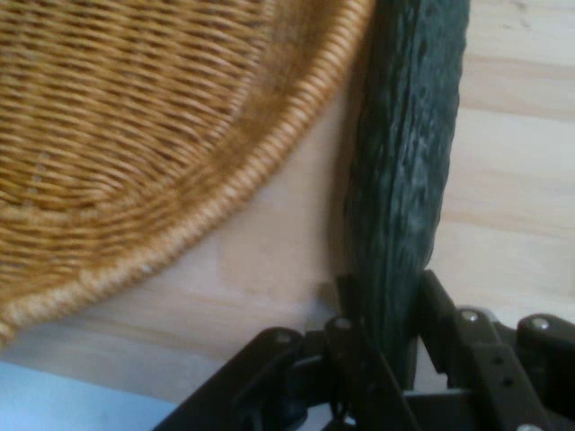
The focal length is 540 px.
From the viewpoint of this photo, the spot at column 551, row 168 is 217 mm away.
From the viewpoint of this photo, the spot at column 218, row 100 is 231 mm away.
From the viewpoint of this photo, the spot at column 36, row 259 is 216 mm away.
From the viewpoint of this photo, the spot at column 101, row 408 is 218 mm away.
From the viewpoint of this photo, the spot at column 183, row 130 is 230 mm away.
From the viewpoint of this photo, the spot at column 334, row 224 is 219 mm away.
